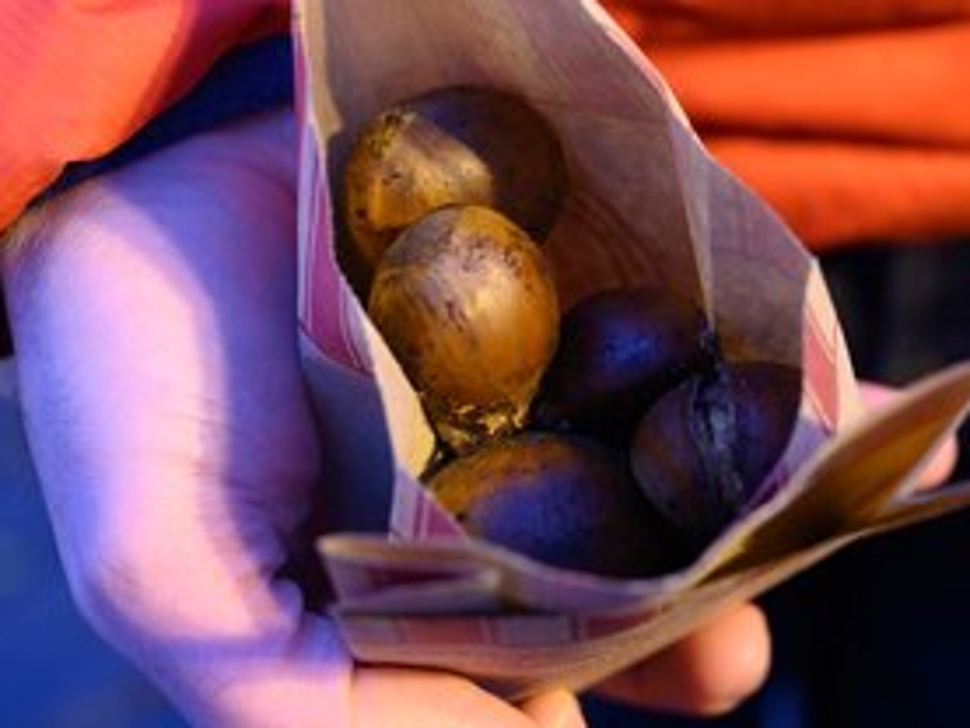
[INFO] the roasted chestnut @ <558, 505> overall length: 1.2 inches.
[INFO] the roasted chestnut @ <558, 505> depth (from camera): 14.5 inches.
